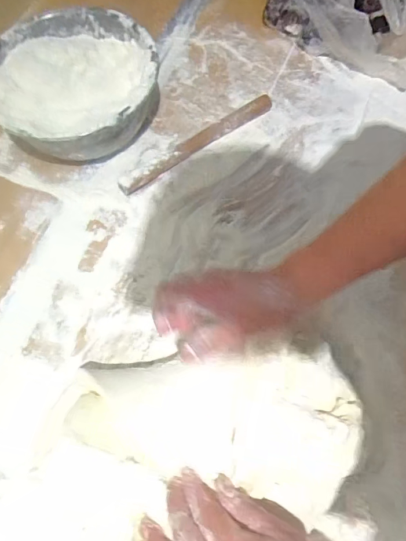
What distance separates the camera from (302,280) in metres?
0.326

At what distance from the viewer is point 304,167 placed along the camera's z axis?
53.2 cm

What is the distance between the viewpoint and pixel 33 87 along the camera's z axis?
0.462 metres

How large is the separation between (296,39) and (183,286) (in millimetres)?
475

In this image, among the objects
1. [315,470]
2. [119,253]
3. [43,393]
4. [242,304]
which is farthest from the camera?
[119,253]

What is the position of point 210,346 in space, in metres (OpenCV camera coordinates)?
(0.006, 0.063, 0.325)

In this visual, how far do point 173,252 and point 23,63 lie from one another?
0.295m

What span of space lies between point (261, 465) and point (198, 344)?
0.117 meters

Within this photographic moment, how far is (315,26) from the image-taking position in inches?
22.47

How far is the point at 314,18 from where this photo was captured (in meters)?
0.567

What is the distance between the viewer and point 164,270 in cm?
46.3

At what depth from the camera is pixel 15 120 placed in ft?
1.437

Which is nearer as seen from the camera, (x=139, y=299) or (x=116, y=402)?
(x=116, y=402)

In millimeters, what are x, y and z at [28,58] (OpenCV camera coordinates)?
(-216, -262, 468)

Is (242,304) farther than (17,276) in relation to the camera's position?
No

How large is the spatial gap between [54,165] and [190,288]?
30.0 cm

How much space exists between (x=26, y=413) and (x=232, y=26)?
1.996 feet

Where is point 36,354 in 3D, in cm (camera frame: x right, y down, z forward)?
(-18.4, 9.2, 43.4)

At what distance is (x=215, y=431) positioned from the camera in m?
0.342

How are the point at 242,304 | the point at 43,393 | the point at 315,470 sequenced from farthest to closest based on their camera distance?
the point at 43,393, the point at 315,470, the point at 242,304

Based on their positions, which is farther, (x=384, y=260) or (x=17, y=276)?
(x=17, y=276)

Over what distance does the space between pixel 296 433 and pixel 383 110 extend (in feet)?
1.591

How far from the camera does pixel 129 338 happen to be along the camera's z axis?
1.444 feet
